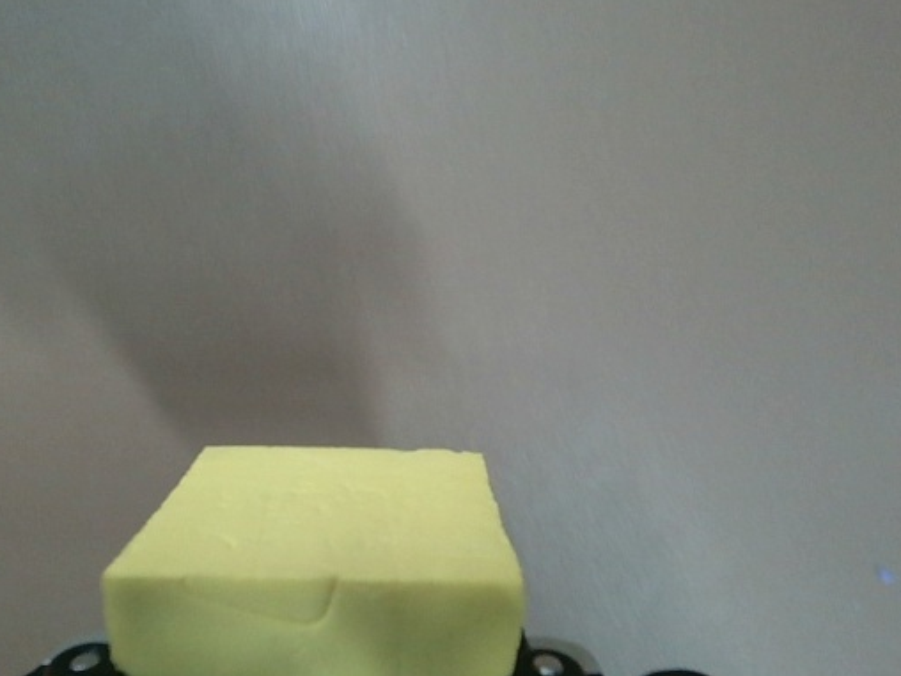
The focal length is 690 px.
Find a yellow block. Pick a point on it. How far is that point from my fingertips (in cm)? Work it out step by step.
Where the fingertips would meet: pixel (336, 619), depth ~ 16.4 cm
Yellow block: pixel (316, 604), depth ~ 10.3 cm
Forward = object depth - fingertip depth = 10.3 - 16.4 = -6.1 cm
Right of the fingertips ~ 0.1 cm
Down from the fingertips ~ -2.5 cm
Distance = sqrt(forward**2 + right**2 + down**2) = sqrt((-6.1)**2 + 0.1**2 + (-2.5)**2) = 6.6 cm
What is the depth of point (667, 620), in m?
0.253
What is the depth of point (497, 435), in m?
0.240
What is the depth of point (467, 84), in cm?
21.8
